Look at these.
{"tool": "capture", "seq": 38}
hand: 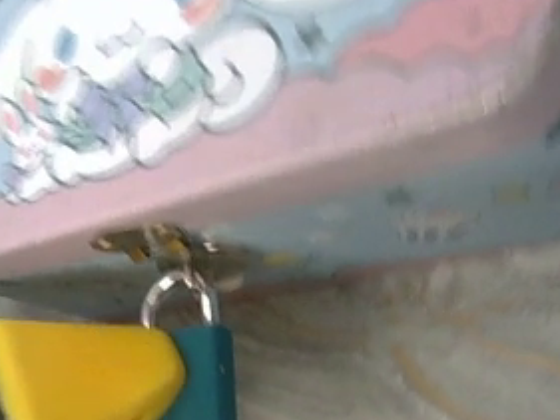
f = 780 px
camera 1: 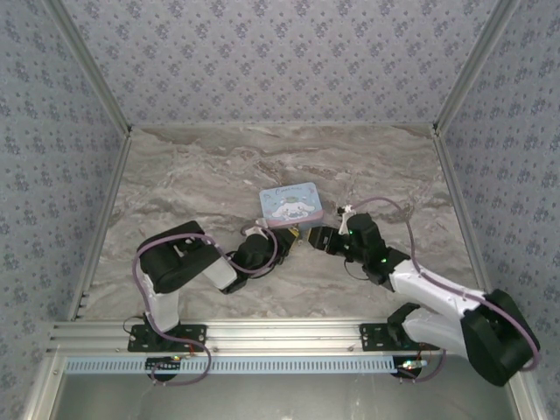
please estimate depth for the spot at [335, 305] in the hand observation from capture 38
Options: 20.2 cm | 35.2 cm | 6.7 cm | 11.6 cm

20.2 cm

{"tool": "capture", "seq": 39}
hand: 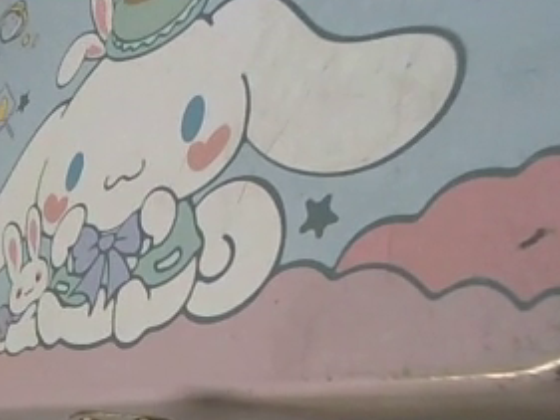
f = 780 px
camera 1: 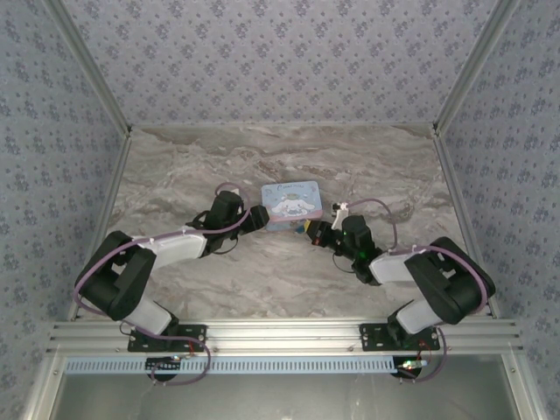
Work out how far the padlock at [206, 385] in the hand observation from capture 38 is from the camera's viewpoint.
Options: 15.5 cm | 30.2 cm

15.5 cm

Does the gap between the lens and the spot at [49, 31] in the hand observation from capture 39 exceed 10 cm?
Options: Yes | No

Yes

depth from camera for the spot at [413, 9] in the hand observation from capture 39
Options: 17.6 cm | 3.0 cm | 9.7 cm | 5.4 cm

9.7 cm

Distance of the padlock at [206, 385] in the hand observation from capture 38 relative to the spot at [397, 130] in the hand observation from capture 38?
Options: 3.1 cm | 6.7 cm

6.7 cm

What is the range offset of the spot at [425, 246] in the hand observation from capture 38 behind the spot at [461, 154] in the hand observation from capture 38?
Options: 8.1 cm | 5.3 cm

5.3 cm

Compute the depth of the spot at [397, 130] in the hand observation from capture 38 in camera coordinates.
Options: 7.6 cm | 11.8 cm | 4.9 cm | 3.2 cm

11.8 cm

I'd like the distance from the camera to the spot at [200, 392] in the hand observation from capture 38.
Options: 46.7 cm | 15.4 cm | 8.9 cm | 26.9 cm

15.4 cm

